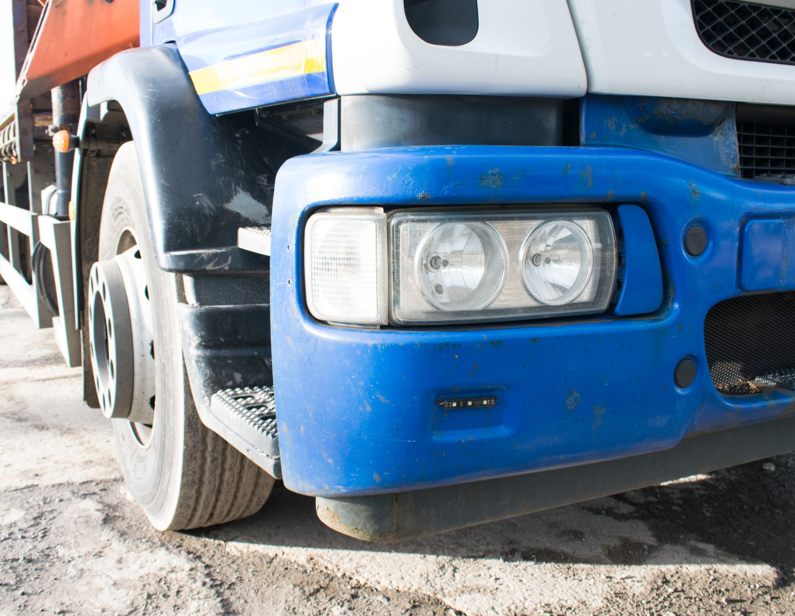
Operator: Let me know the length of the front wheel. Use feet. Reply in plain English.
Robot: I'd say 3.3 feet.
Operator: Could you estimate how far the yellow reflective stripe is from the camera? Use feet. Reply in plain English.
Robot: About 7.2 feet from the camera.
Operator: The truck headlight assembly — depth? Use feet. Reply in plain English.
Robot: Maybe 6.4 feet.
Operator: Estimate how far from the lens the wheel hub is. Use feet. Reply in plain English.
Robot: Looks like 9.3 feet.
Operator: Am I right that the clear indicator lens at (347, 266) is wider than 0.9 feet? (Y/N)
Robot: N
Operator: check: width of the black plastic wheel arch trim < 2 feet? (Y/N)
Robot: Y
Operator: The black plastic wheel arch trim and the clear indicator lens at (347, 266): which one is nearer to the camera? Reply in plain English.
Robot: The clear indicator lens is closest.
